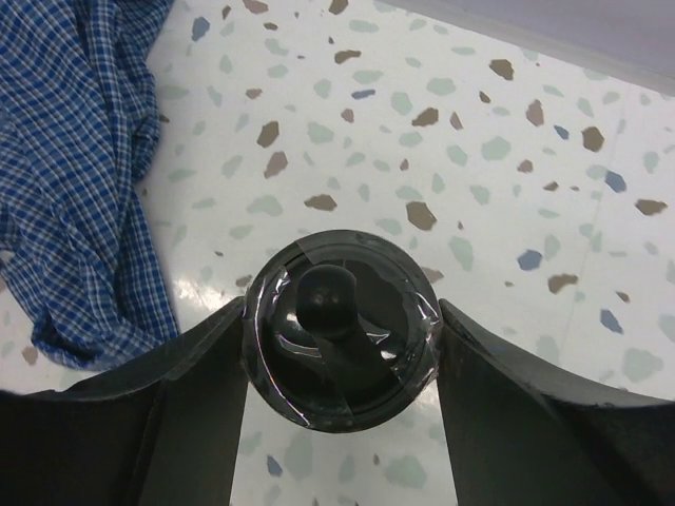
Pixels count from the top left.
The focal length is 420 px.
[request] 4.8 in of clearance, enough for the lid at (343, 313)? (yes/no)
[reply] yes
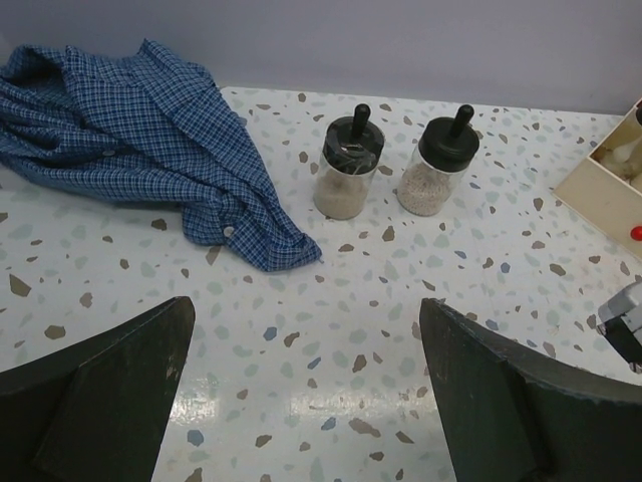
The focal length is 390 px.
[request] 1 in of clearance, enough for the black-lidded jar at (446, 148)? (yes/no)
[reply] no
